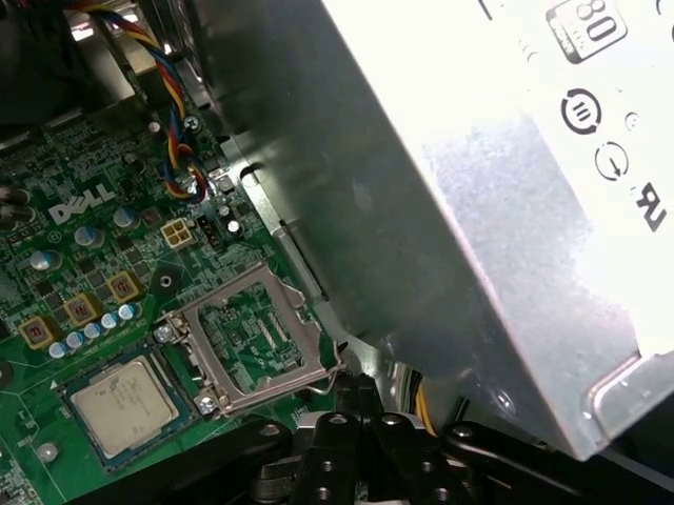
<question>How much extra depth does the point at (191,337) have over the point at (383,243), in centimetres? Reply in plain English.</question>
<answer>My estimate is 9.9 cm.</answer>
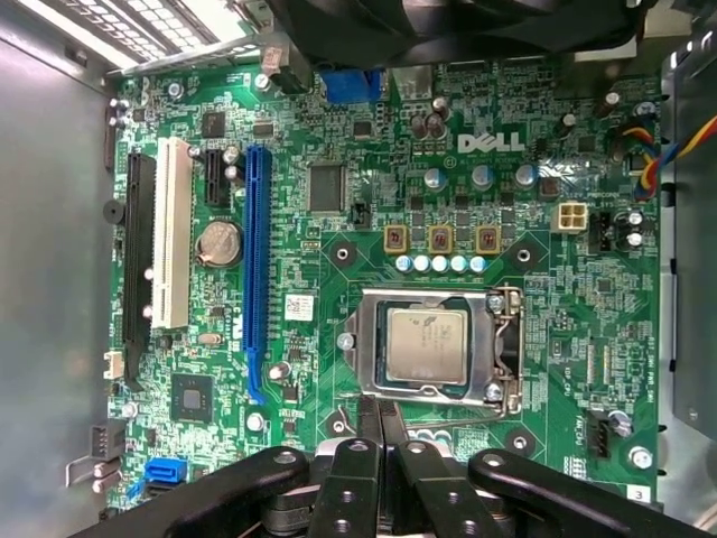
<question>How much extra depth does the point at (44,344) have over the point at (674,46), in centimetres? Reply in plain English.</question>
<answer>My estimate is 4.1 cm.</answer>
